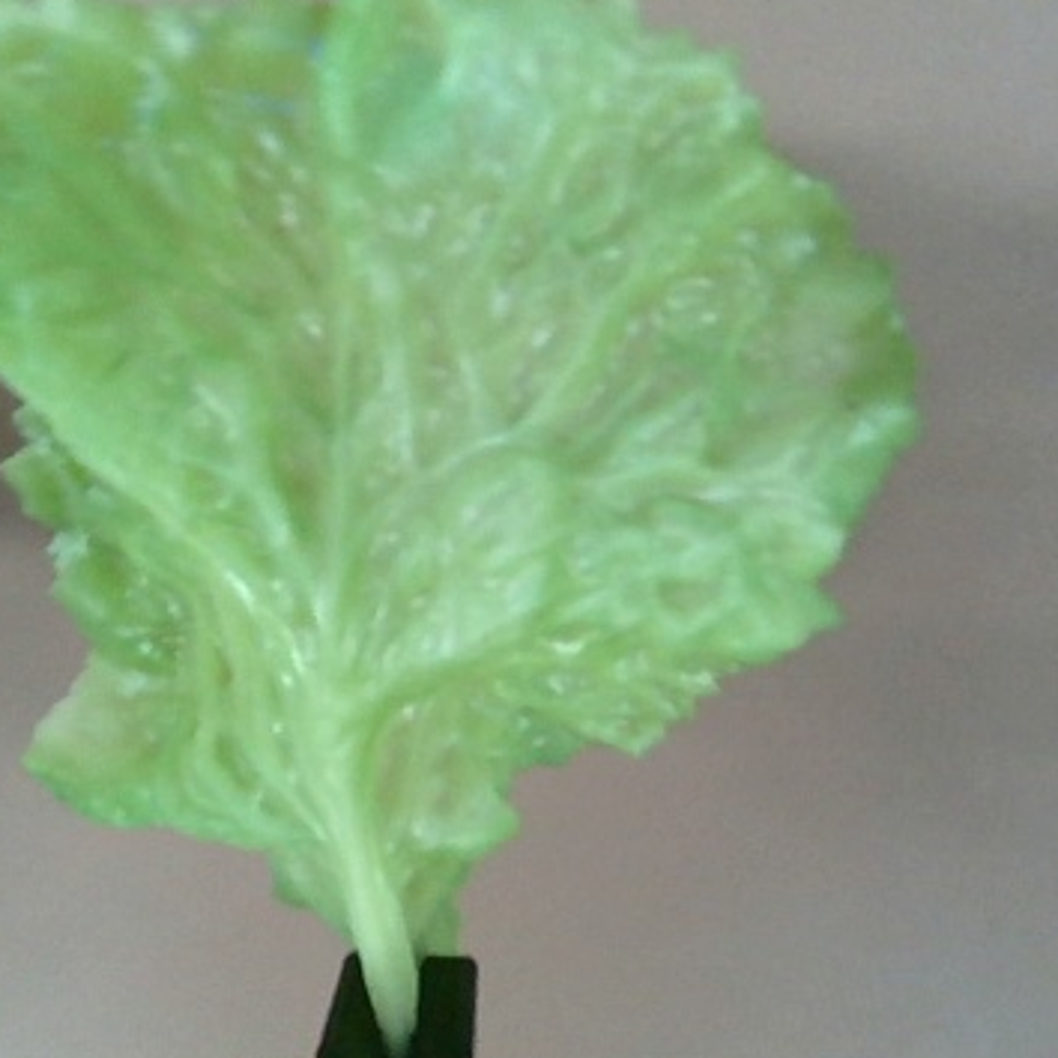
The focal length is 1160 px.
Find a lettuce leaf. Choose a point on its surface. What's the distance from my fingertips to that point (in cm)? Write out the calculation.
Where the fingertips would meet: pixel (415, 1027), depth ~ 16.4 cm
Lettuce leaf: pixel (396, 419), depth ~ 13.6 cm
Ahead = object depth - fingertip depth = 13.6 - 16.4 = -2.8 cm
Right of the fingertips ~ 0.0 cm
Down from the fingertips ~ -8.2 cm
Total distance = sqrt(ahead**2 + right**2 + down**2) = sqrt((-2.8)**2 + 0.0**2 + (-8.2)**2) = 8.7 cm
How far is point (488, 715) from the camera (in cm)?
15.2
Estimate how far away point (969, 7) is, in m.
0.220
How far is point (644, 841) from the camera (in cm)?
31.5
